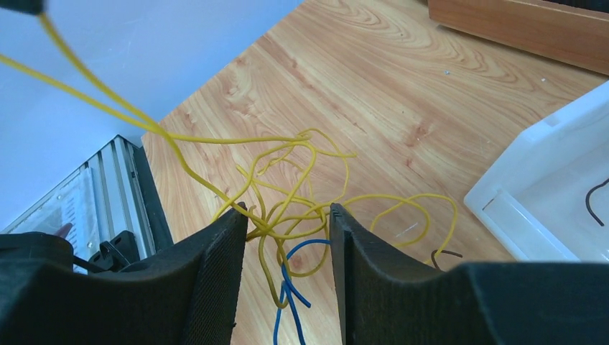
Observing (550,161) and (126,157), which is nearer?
(550,161)

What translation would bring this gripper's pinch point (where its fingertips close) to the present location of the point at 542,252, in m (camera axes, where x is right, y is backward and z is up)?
(0.153, -0.037, -0.030)

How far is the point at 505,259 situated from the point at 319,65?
303 millimetres

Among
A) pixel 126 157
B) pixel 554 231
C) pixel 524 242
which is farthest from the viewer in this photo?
pixel 126 157

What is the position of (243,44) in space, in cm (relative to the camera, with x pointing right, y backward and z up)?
(-10.1, -53.6, 21.9)

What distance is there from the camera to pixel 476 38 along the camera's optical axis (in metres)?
0.328

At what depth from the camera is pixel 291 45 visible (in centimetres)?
45.4

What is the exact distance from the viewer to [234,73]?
1.573 ft

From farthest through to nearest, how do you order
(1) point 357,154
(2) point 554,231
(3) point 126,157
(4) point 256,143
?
(3) point 126,157 → (4) point 256,143 → (1) point 357,154 → (2) point 554,231

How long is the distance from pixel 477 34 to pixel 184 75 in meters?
0.433

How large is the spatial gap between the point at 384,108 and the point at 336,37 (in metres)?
0.152

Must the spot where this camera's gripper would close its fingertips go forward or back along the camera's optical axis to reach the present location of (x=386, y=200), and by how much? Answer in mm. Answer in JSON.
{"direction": "forward", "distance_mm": 135}

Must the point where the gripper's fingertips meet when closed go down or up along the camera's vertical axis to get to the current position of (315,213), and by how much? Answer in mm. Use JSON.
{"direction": "down", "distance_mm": 23}

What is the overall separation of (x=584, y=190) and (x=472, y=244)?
8.7 centimetres

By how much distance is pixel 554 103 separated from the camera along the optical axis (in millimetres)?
264

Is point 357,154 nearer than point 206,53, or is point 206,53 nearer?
point 357,154

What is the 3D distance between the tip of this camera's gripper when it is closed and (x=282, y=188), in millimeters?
187

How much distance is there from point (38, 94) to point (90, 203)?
171mm

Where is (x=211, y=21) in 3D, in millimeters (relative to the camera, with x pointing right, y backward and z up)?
(-144, -491, 238)

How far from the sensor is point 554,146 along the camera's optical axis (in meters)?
0.197

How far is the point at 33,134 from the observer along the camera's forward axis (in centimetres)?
46.9

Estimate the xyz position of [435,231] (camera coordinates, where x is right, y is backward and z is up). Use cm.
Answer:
(11.1, -25.4, -5.0)

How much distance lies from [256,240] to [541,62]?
0.323 m

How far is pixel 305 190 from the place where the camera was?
1.067ft

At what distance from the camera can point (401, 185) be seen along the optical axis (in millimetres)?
285

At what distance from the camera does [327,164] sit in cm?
33.0

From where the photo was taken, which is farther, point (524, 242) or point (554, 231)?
point (554, 231)
